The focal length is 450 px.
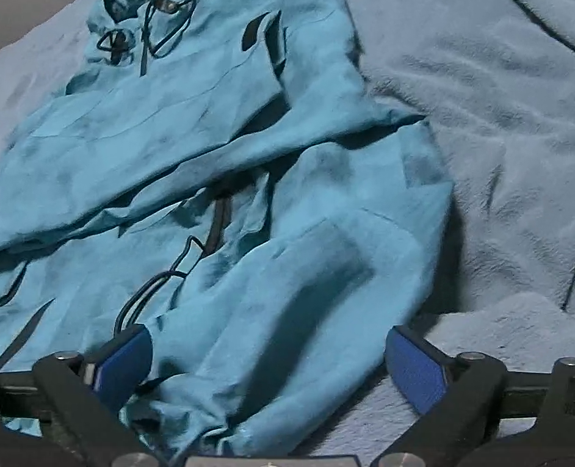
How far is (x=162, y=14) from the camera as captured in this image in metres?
0.662

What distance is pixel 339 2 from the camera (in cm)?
50.0

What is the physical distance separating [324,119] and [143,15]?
474 millimetres

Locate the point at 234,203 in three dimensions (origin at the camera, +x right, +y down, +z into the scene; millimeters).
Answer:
(-46, -26, 387)

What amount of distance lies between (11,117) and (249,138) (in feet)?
2.009

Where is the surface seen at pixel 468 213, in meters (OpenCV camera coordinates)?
(0.140, -0.014, 0.330)

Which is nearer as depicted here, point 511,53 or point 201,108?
point 511,53

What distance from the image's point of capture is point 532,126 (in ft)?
1.172

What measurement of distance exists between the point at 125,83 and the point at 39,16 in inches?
80.12

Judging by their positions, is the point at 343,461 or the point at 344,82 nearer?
the point at 343,461

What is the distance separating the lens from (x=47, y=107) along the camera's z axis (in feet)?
2.190

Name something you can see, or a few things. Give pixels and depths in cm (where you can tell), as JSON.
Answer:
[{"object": "dark cord", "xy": [151, 293]}, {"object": "blue fleece blanket", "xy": [572, 91], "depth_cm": 34.7}]

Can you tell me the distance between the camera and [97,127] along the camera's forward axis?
608 mm

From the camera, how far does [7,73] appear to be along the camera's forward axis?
94.5 cm

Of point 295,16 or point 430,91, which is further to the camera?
point 295,16

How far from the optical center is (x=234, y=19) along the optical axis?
0.587m

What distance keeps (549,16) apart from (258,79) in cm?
33.9

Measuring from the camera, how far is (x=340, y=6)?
494 millimetres
